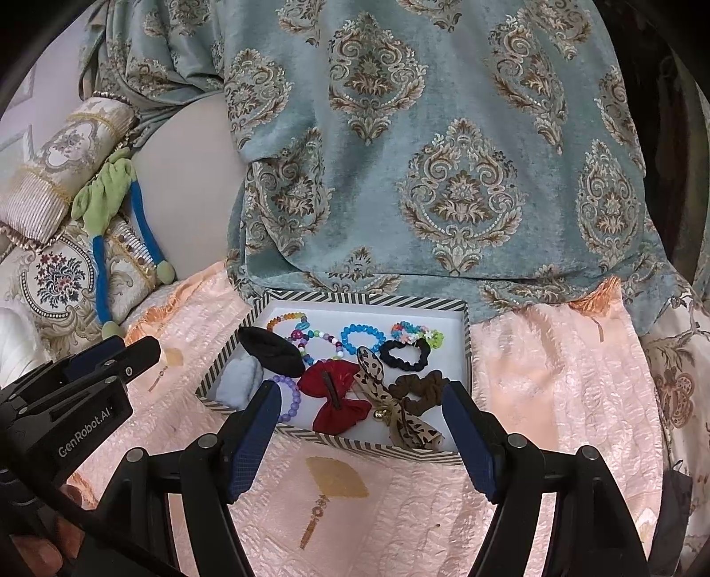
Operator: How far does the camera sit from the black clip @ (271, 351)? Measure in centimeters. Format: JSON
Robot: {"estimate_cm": 35.4}
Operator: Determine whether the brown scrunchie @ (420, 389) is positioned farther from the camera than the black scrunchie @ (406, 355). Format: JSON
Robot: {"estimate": false}
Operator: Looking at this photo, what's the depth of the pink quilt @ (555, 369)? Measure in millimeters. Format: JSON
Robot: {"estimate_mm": 292}
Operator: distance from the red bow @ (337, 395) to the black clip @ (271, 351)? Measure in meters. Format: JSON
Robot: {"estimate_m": 0.115}
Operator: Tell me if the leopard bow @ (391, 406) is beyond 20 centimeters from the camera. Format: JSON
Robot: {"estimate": true}
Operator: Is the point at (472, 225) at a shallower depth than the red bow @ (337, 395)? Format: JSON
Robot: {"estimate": false}
